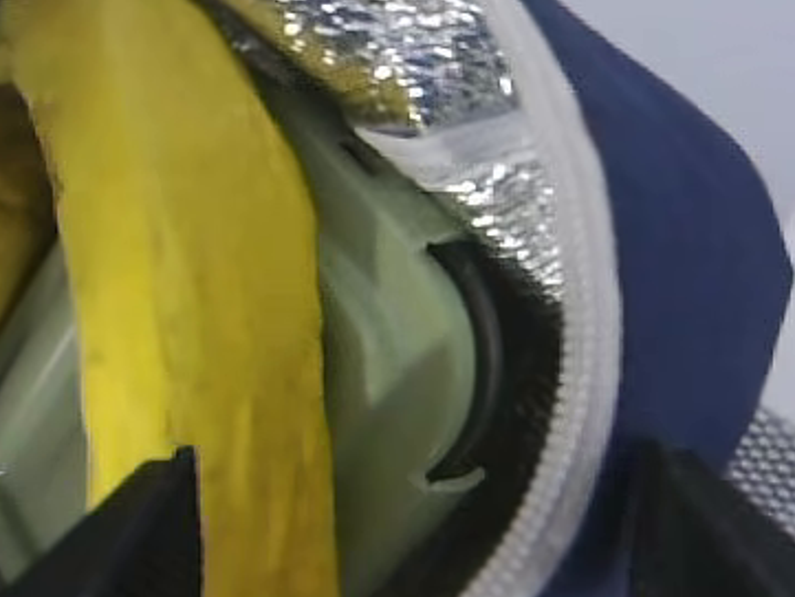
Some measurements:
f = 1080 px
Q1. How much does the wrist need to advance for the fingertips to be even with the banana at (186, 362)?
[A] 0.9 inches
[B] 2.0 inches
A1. B

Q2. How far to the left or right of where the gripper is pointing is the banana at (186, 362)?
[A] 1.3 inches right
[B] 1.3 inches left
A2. B

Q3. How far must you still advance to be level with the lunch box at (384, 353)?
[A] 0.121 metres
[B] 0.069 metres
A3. B

